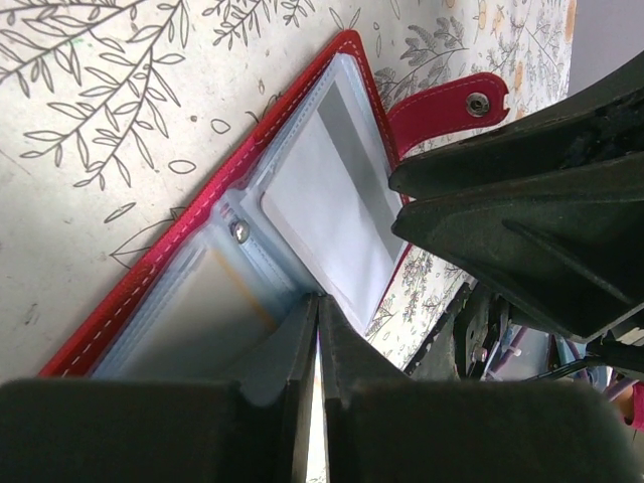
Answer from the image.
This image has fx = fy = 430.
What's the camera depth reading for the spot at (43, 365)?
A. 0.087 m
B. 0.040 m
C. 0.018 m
A
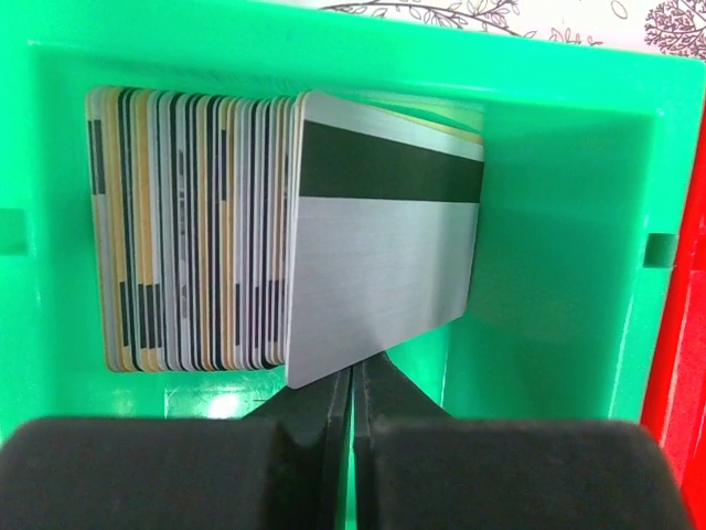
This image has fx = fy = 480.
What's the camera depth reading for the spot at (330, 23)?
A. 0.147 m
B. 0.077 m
B
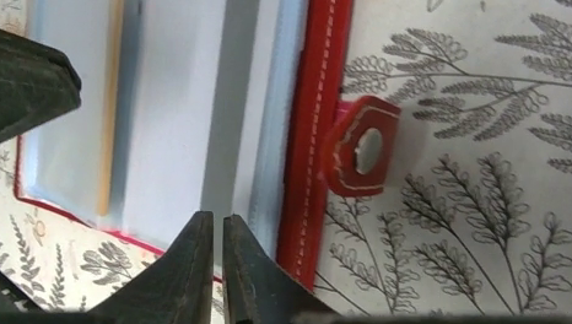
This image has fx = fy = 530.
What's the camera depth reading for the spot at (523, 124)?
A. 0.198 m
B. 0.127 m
B
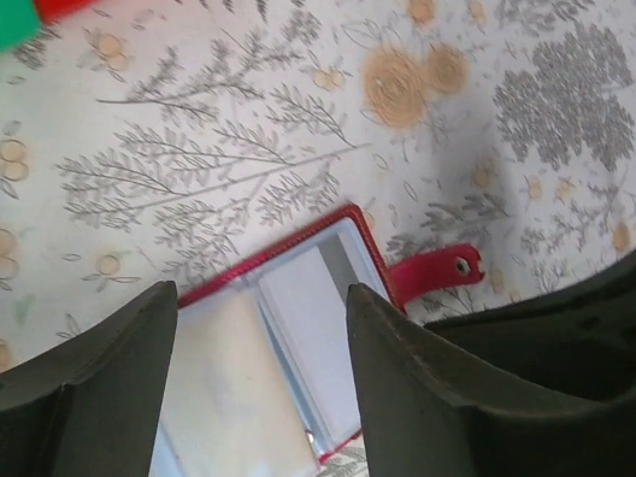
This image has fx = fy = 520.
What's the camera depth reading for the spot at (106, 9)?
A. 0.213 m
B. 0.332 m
A
